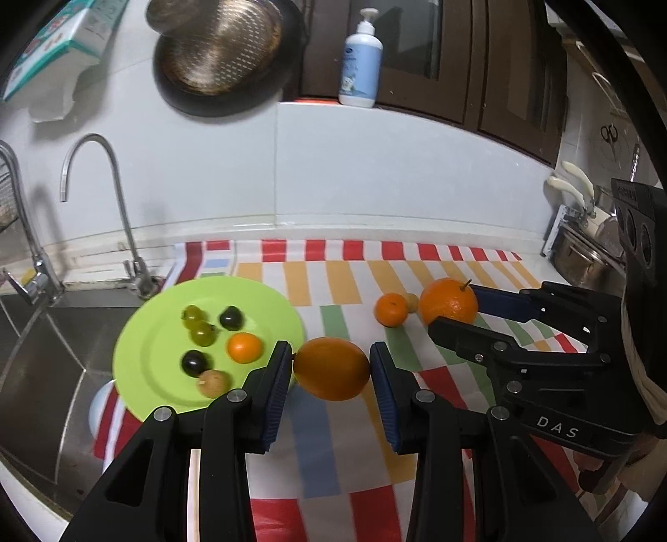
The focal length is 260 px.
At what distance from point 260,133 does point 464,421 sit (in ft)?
1.307

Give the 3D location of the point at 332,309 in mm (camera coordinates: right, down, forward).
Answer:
(3, 33, 325)

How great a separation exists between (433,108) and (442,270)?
1.056ft

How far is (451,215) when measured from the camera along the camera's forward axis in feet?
1.520

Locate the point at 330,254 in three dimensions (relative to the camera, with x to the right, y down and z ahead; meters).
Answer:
(0.000, -0.048, 0.429)

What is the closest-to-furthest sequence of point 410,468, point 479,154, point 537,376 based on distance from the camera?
point 537,376 < point 410,468 < point 479,154

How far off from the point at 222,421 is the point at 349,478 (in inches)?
6.18

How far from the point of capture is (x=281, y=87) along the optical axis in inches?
10.96

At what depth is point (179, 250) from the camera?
1.252 ft

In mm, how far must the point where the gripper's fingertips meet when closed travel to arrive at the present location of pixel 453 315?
78

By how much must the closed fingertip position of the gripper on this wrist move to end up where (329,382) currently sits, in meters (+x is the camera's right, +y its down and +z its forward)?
(0.000, 0.009, -0.023)

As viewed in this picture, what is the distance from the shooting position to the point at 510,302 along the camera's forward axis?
0.463 feet

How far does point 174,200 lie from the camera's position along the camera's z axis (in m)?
0.355

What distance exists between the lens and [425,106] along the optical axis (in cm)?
38.2

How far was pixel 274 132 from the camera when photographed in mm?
326

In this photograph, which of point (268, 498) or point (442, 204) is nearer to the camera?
point (268, 498)

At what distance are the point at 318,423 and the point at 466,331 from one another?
148mm

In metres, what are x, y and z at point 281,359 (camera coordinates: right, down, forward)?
(-0.020, 0.031, 0.101)

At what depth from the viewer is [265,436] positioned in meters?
0.066

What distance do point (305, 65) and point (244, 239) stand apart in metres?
0.323

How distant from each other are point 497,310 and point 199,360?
252 millimetres

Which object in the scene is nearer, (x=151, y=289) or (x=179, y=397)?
(x=179, y=397)

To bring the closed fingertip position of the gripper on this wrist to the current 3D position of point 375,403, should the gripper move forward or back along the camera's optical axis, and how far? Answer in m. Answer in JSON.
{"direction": "forward", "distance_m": 0.089}

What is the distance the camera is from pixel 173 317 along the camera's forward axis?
27.2 centimetres

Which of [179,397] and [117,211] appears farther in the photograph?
[117,211]

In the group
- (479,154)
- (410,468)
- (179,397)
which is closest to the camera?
(410,468)

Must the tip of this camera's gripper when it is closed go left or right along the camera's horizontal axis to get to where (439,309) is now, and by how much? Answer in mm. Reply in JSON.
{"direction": "right", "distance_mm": 67}
